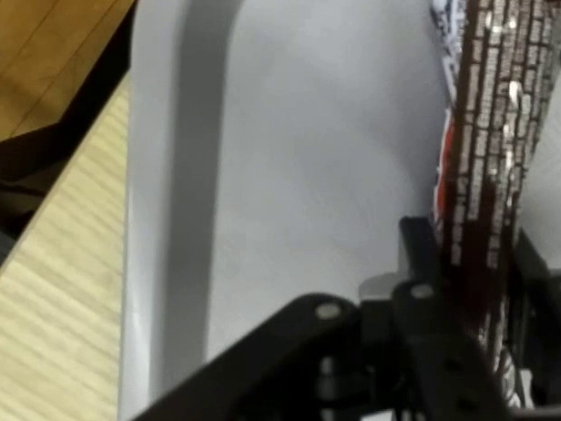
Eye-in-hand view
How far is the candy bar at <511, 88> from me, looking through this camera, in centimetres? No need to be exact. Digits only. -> 13
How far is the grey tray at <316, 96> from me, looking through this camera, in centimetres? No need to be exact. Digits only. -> 18
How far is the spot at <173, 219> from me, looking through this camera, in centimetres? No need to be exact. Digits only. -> 18
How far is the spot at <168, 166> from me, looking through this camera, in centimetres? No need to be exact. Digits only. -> 17
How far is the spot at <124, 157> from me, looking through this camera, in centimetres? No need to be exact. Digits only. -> 19
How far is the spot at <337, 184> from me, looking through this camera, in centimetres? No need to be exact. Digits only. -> 18
